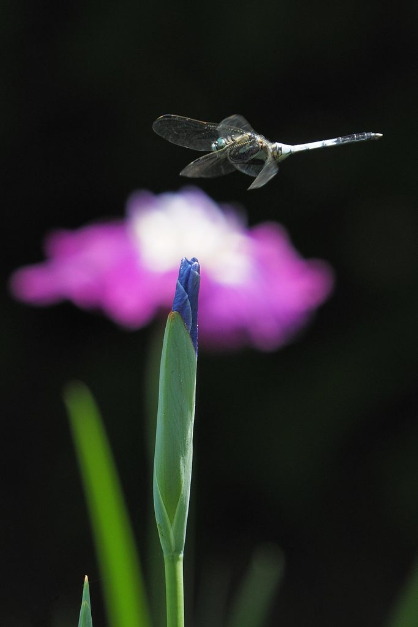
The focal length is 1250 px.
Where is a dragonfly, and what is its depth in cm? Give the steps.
Pixel: (237, 147)
Edge pixels: (154, 130), (382, 135)
Apparent size = √((382 − 154)² + (135 − 130)²) = 228 px
Real size ≈ 7.1 cm
Distance from the camera = focal length × real size / apparent size = 1250 × 7.1 / 228 = 38.9 cm
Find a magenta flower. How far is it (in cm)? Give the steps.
Pixel: (152, 258)
Edge pixels: (19, 270), (330, 285)
Apparent size = √((330 − 19)² + (285 − 270)²) = 311 px
Real size ≈ 14.9 cm
Distance from the camera = focal length × real size / apparent size = 1250 × 14.9 / 311 = 59.9 cm
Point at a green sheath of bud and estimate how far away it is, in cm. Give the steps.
Pixel: (174, 436)
Edge pixels: (171, 554), (178, 313)
Apparent size = √((178 − 171)² + (554 − 313)²) = 241 px
Real size ≈ 6.3 cm
Distance from the camera = focal length × real size / apparent size = 1250 × 6.3 / 241 = 32.7 cm
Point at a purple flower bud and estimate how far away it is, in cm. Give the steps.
Pixel: (188, 294)
Edge pixels: (185, 257), (196, 355)
Apparent size = √((196 − 185)² + (355 − 257)²) = 99 px
Real size ≈ 2.6 cm
Distance from the camera = focal length × real size / apparent size = 1250 × 2.6 / 99 = 32.8 cm
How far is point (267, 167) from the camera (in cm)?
37.7
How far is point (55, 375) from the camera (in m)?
0.847
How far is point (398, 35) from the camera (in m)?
0.871
